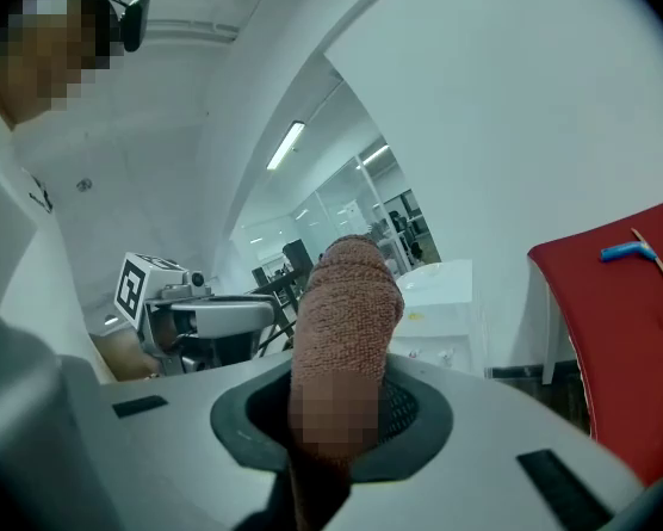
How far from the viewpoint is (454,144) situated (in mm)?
537

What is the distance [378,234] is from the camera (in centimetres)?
316.7

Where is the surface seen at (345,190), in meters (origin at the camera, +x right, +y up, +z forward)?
(0.259, 1.418, 3.233)

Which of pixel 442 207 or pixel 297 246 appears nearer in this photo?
pixel 442 207

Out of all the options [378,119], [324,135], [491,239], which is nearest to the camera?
[491,239]

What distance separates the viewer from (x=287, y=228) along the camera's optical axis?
14.857ft

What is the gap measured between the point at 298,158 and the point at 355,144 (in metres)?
1.322

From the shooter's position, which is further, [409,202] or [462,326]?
[409,202]

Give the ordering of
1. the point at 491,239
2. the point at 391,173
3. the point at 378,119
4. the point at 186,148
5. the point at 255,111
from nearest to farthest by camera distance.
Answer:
the point at 491,239 → the point at 378,119 → the point at 255,111 → the point at 186,148 → the point at 391,173

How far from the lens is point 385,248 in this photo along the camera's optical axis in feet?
10.381

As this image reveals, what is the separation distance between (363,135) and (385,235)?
1732 mm

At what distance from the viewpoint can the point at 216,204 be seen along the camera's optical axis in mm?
2466

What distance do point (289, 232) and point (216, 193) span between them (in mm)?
2322

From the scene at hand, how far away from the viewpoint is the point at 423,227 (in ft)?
18.316

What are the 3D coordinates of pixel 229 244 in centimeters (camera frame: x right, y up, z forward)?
(-226.9, 46.7, 368.4)

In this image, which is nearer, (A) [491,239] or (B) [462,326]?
(B) [462,326]

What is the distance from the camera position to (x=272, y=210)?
4.291 metres

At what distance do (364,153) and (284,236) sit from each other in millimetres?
2696

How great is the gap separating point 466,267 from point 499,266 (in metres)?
0.321

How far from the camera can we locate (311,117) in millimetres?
2166

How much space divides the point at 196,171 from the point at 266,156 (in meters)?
2.383

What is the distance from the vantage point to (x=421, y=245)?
183.94 inches

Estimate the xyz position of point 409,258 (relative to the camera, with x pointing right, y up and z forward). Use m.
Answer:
(1.463, 0.129, 3.216)
